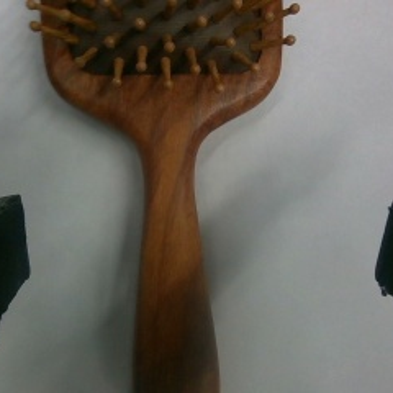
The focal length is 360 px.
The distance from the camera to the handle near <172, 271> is 118 millimeters.
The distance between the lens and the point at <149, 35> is 111 millimeters.
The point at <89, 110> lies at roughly 120 millimeters from the camera.
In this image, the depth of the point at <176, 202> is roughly 120 millimeters.
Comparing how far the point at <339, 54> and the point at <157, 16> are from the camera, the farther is the point at <339, 54>.
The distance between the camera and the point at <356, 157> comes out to 149 millimeters.
